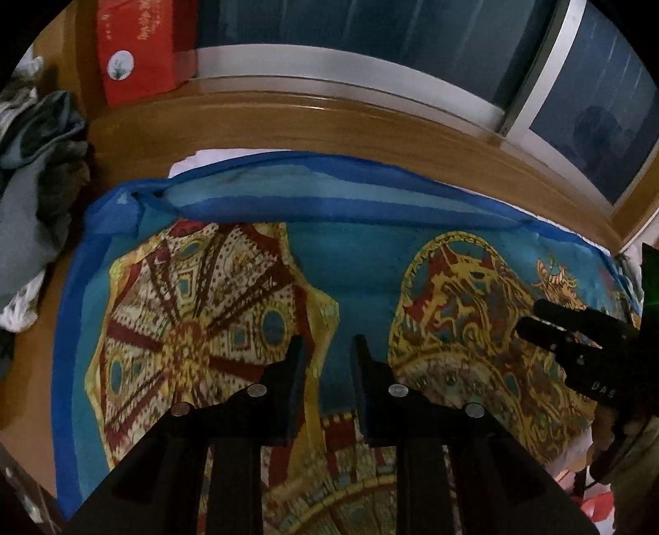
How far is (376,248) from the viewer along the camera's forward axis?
8.41 inches

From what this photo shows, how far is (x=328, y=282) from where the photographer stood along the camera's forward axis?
188 millimetres

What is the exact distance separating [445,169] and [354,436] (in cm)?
33.2

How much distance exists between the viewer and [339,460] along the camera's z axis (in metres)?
0.123

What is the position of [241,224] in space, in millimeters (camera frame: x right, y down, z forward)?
(-74, -45, 202)

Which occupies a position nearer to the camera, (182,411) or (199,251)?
(182,411)

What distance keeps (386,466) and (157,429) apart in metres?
0.132

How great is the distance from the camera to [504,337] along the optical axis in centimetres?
18.9

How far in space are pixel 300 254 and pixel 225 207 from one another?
8.1 centimetres

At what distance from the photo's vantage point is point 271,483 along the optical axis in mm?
108

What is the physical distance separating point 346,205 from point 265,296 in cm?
11.3

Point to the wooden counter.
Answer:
[288,124]

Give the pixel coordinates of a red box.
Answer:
(136, 50)

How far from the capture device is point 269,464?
4.53 inches

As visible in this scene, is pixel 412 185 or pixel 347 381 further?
pixel 412 185

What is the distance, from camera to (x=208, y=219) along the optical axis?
19.9 cm

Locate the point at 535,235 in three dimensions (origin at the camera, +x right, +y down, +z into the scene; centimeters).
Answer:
(32.7, -6.8, 29.7)

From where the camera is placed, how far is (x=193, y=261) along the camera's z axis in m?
0.177

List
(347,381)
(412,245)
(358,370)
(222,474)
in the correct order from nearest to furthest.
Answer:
(222,474) → (358,370) → (347,381) → (412,245)

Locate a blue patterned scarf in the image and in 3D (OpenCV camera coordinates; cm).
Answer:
(350,264), at (1.7, -1.1, 20.0)
